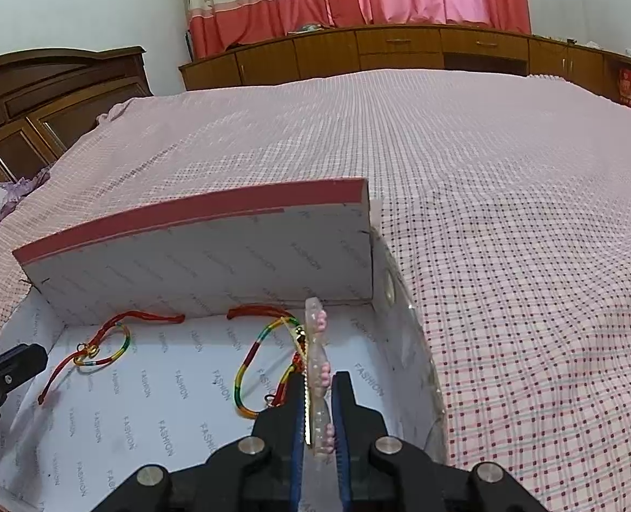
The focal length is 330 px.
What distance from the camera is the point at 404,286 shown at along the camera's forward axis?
0.440ft

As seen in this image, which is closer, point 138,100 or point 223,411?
point 223,411

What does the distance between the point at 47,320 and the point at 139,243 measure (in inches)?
5.53

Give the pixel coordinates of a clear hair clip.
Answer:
(316,350)

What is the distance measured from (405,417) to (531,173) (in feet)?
0.96

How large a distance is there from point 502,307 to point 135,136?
92.1 cm

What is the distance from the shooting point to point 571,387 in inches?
4.47

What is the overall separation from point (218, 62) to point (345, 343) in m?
2.23

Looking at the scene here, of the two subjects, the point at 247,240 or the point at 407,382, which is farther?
the point at 247,240

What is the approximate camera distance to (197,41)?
186.7 centimetres

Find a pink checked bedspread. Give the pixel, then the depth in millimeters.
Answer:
(559, 275), 171 millimeters

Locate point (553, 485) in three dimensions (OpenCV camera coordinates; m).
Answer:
(0.098, 0.089, 0.083)

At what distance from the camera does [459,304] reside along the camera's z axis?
176 mm

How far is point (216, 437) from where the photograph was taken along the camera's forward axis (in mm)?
138

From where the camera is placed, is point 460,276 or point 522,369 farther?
point 460,276

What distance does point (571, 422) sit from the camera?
0.10 meters

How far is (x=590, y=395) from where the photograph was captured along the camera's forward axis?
0.350 ft

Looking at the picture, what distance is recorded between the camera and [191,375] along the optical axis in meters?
0.17

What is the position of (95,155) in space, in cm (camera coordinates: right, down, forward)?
(-54.6, -27.0, 67.4)
